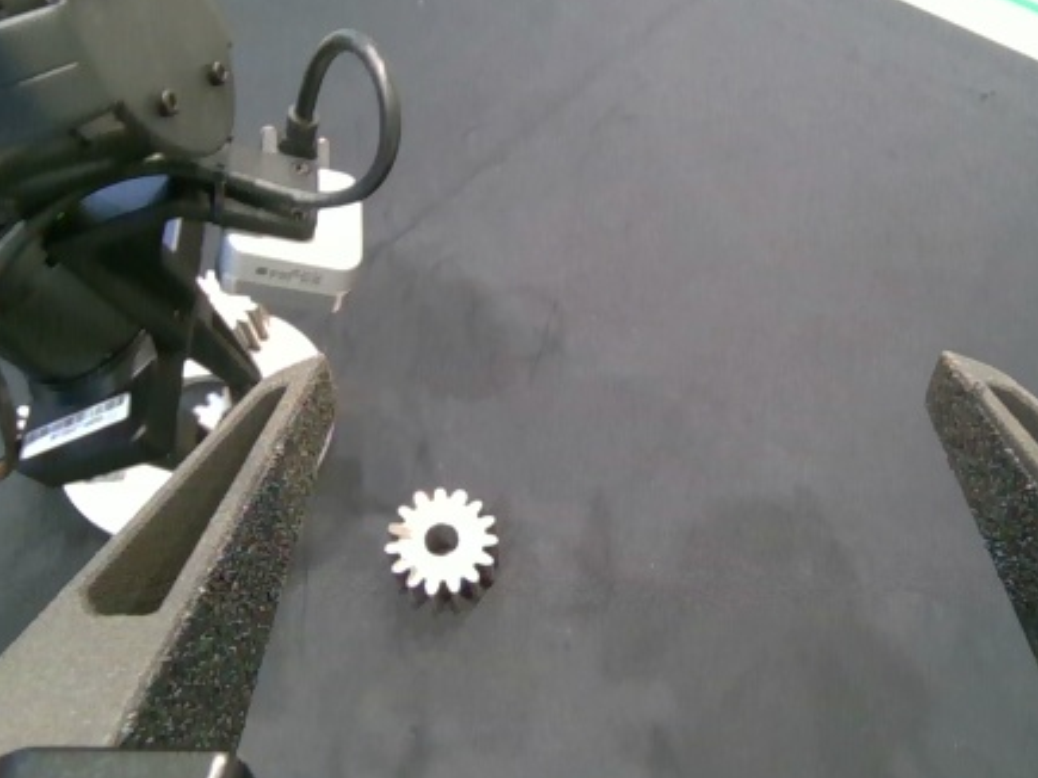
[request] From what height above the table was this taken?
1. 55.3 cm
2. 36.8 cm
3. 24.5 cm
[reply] 2.
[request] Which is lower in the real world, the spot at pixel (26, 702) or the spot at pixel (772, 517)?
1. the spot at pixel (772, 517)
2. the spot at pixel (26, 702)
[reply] 1.
